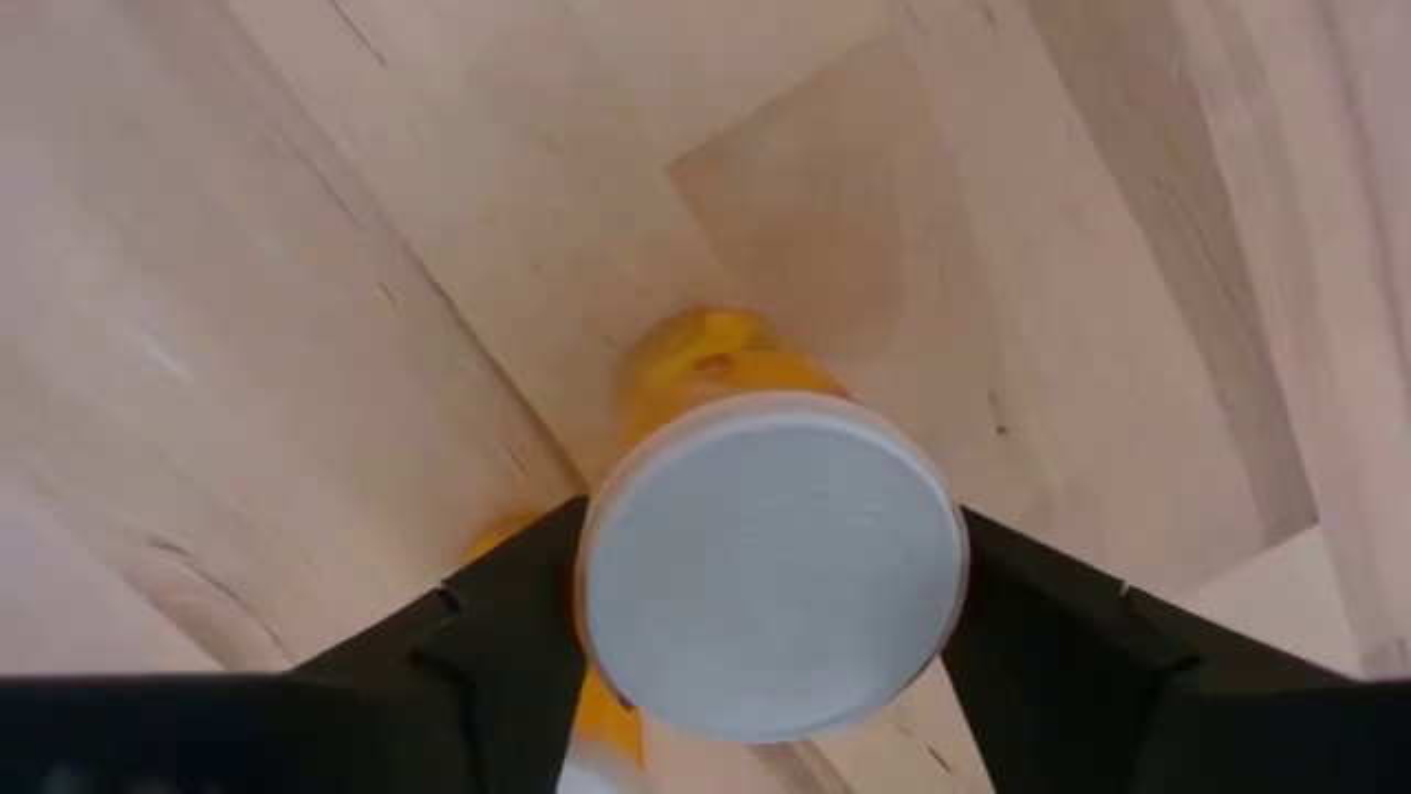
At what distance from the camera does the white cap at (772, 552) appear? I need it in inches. 3.1 inches from the camera.
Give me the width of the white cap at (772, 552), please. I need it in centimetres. My estimate is 4.4 centimetres.
